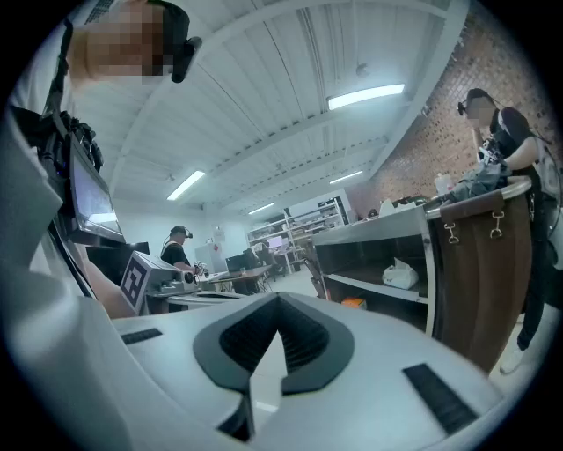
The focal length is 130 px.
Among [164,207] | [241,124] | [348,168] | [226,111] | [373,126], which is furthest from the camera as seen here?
[348,168]

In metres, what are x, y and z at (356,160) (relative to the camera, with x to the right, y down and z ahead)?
(2.218, -1.876, 3.381)

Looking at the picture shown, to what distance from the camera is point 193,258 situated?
305.5cm

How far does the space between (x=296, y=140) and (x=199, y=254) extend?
3.524 meters

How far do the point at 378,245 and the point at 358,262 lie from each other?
202 millimetres

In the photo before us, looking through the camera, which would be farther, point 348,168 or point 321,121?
point 348,168

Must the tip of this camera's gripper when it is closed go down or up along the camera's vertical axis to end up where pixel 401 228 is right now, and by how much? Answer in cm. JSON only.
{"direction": "up", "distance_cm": 4.0}

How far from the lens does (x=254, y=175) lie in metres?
3.182

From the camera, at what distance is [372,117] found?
183.6 centimetres

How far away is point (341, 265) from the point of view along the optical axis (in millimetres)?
951

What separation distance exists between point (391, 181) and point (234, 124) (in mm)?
3818

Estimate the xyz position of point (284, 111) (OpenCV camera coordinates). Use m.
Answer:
(0.045, -1.651, 1.591)

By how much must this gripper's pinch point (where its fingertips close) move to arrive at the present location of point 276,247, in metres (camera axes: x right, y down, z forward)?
(-0.143, 0.652, 3.950)

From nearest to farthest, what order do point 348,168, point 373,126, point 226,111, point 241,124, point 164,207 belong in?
point 226,111, point 241,124, point 373,126, point 164,207, point 348,168

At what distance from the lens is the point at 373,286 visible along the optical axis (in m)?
0.516

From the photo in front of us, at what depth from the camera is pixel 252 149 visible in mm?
2159

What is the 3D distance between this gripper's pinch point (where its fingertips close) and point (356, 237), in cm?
54.0

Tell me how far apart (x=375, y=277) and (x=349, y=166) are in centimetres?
405.2

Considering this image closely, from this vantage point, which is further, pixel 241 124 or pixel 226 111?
pixel 241 124

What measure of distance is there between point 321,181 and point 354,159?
1.174 metres

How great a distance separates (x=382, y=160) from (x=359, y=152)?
33.20 inches

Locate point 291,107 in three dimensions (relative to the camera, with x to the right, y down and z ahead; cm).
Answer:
(14.5, -168.4, 153.1)

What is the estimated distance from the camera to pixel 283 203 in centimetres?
437.1

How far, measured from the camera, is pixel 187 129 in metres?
1.369

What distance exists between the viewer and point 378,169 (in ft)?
10.767

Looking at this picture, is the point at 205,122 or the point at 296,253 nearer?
the point at 205,122

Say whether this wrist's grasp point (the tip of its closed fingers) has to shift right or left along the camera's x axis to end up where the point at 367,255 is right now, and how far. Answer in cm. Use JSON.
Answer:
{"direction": "right", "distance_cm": 70.9}
